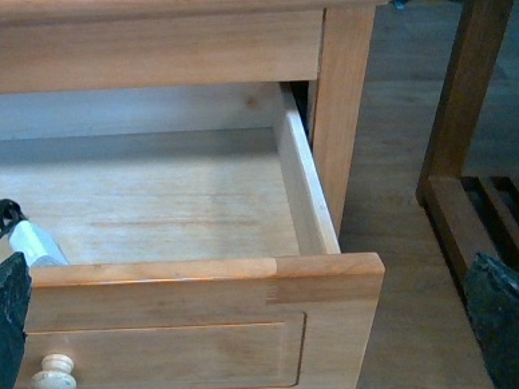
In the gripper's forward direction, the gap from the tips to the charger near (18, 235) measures 9 inches.
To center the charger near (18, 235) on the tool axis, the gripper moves 6 inches left and 7 inches down.
